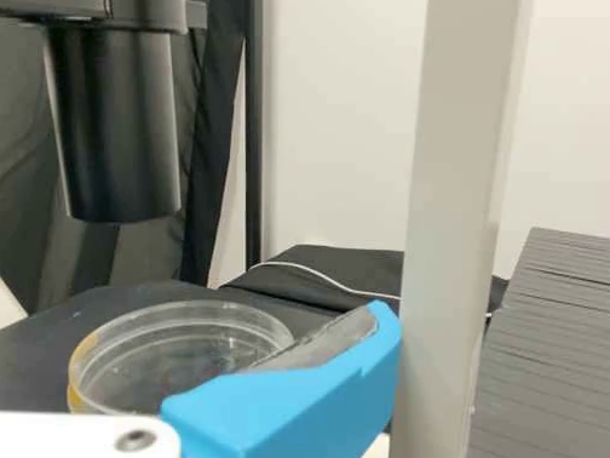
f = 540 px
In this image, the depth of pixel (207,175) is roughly 1175 mm.
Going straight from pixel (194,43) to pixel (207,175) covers 263 mm.
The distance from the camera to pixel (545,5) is 844 mm.
